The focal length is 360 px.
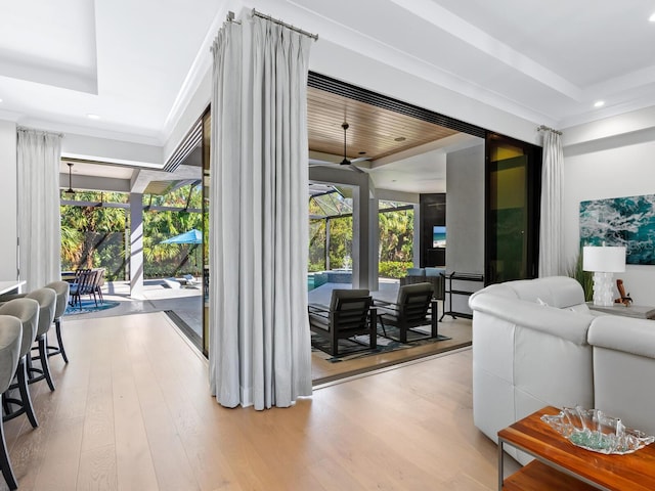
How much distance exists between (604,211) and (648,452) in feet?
15.5

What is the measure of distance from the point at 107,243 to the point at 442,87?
991cm

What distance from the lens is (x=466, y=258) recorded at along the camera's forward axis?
6492 millimetres

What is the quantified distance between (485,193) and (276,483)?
14.5ft

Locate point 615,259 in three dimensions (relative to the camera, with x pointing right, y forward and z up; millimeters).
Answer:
(3316, 4121, -159)

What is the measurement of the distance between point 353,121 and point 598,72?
3076 millimetres

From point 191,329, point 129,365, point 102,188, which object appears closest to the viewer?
point 129,365

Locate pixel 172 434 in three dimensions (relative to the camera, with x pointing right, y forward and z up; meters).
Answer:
(-1.00, 2.31, -1.22)

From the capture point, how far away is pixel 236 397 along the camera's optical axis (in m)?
2.67

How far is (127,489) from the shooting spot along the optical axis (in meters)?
1.79

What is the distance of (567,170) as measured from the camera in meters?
5.41

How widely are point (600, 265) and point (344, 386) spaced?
11.0 ft

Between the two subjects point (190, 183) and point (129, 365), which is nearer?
point (129, 365)

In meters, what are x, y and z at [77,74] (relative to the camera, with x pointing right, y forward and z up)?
(-3.03, 4.33, 2.07)

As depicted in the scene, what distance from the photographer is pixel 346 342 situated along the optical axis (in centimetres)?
467

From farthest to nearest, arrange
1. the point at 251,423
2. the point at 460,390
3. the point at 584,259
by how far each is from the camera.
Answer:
the point at 584,259 > the point at 460,390 > the point at 251,423

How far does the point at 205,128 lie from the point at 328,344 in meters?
2.89

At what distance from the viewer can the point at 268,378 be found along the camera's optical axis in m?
2.67

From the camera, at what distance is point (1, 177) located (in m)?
4.82

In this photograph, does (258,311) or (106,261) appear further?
(106,261)

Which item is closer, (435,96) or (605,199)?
(435,96)

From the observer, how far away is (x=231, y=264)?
2684 mm

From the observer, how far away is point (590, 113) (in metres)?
5.03
